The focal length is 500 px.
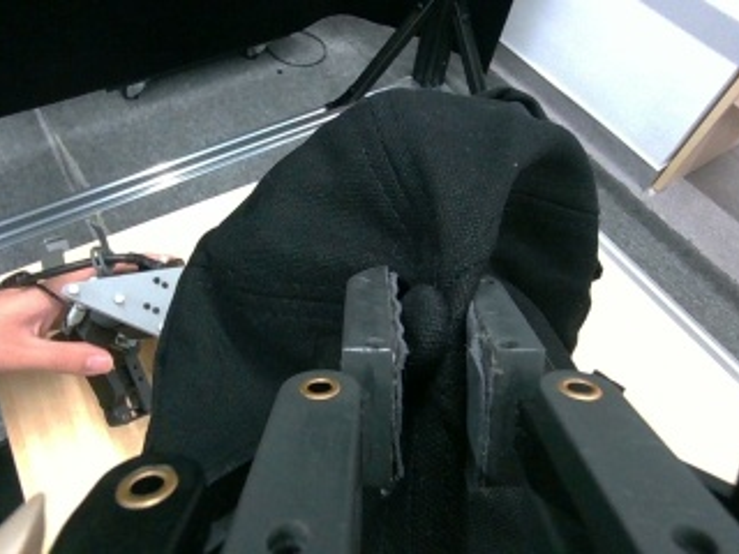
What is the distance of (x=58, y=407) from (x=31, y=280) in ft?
0.408

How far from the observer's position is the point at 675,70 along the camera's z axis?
128.8 centimetres

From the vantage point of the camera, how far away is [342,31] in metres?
1.844

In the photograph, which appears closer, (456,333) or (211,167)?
(456,333)

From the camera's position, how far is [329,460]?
0.058 m

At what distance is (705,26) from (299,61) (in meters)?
1.187

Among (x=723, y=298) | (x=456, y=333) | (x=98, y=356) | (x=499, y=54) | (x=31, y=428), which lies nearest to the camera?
(x=456, y=333)

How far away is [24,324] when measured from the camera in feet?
1.186

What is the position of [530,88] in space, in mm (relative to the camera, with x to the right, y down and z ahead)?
(551, -646, 1707)

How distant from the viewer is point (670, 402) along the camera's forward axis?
0.479 metres

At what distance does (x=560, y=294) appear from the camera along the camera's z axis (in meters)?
0.169

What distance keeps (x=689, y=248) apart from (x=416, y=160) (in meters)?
1.564

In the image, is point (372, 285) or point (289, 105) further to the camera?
point (289, 105)

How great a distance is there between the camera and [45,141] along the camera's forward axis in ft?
4.624

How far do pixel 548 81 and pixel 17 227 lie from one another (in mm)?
1607

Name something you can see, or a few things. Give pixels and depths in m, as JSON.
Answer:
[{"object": "black cap", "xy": [384, 220], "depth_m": 0.113}]

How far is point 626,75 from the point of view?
55.38 inches

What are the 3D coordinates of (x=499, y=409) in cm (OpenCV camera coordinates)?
(2.0, 2.1, 7.8)
